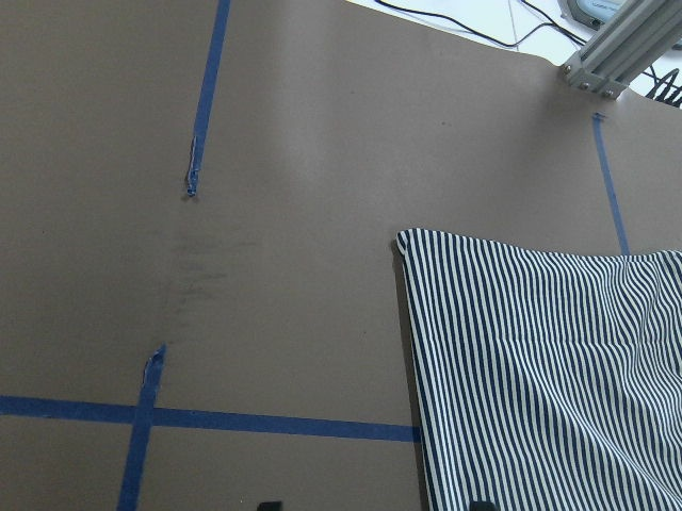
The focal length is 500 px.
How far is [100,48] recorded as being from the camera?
375 millimetres

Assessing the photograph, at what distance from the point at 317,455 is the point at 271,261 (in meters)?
0.132

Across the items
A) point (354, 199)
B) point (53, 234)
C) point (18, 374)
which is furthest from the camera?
point (354, 199)

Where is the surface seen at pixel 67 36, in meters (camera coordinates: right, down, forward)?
(-0.205, -0.166, 0.370)

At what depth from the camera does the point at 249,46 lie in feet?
1.389

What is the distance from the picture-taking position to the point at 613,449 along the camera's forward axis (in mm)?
367

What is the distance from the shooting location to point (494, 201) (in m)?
0.442

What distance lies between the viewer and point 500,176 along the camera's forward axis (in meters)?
0.457

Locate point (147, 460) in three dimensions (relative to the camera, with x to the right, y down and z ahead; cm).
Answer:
(-10.8, 11.3, 27.6)

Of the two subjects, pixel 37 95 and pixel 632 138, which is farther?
pixel 632 138

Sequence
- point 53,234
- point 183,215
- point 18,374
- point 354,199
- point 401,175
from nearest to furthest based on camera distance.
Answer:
1. point 18,374
2. point 53,234
3. point 183,215
4. point 354,199
5. point 401,175

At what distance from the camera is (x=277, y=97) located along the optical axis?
1.346 ft

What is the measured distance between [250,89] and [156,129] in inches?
3.39

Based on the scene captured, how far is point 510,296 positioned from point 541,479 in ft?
0.440

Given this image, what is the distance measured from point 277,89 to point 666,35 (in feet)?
1.253

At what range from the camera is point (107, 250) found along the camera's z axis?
1.037 feet

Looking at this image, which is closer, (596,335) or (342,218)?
(342,218)

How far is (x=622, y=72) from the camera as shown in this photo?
52.1 centimetres

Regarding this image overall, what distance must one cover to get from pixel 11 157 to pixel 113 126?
0.068 meters

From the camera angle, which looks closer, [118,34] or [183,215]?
[183,215]

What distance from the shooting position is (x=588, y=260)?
44.6cm

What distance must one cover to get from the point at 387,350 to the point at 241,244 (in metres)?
0.127

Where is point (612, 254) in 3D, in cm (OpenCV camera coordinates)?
(25.2, -0.3, 46.2)
